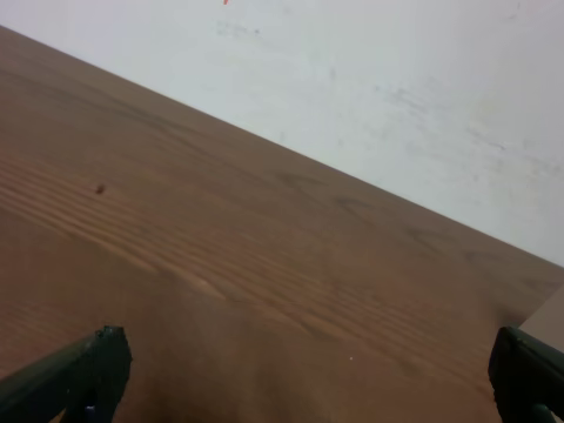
greater camera distance (the spot at pixel <160, 109>, the spot at pixel <219, 183>) - the spot at pixel <160, 109>
depth reading for the spot at pixel <385, 111> - 0.551 meters
the spot at pixel <233, 126> distance from lens - 0.605 meters
the spot at pixel <189, 364>-the spot at pixel <255, 277> closer to camera - the spot at pixel <189, 364>
3D distance between the spot at pixel <18, 297> and the spot at pixel <160, 109> - 0.362 meters
the spot at pixel <18, 297> depth estimate - 0.262 meters
Distance (the spot at pixel <385, 111>, the spot at pixel <233, 126>) - 0.235 meters
